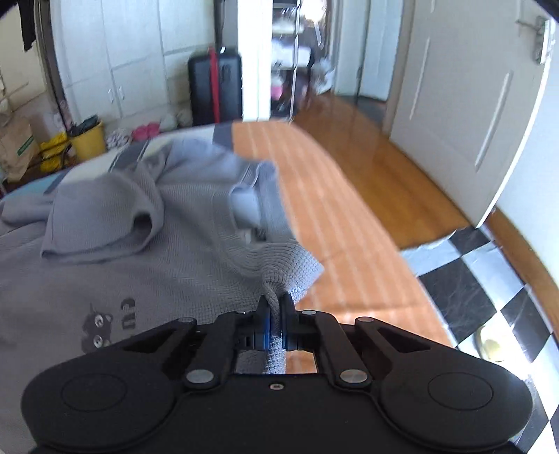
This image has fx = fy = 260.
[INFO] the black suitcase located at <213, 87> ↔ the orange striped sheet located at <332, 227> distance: 856mm
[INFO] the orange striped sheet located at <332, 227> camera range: 290mm
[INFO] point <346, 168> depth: 1204mm
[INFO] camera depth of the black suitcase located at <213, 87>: 851mm
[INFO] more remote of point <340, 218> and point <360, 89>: Point <360, 89>
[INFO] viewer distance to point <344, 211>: 317mm
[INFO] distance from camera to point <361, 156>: 1297mm
